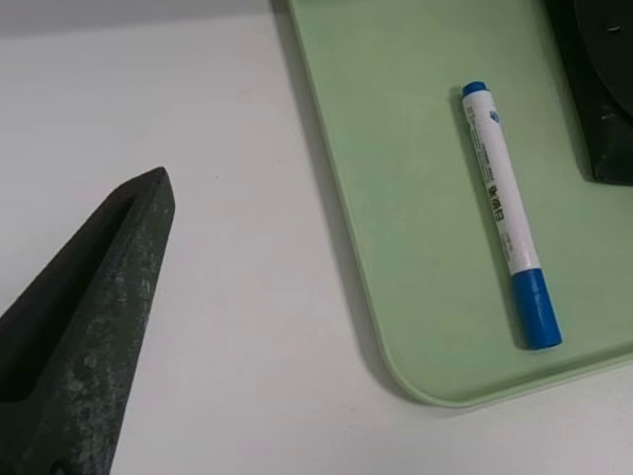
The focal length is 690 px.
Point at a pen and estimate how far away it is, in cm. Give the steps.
Pixel: (505, 210)
Opposite edges: (469, 83), (545, 348)
Apparent size = sqrt((545 - 469)^2 + (348 - 83)^2) = 276 px
True size ≈ 14.4 cm
Depth = focal length * true size / apparent size = 690 * 14.4 / 276 = 36.0 cm
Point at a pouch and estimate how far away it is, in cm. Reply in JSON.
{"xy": [626, 51], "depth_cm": 37.8}
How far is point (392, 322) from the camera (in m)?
0.33
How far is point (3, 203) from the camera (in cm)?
30.4
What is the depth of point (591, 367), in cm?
32.8
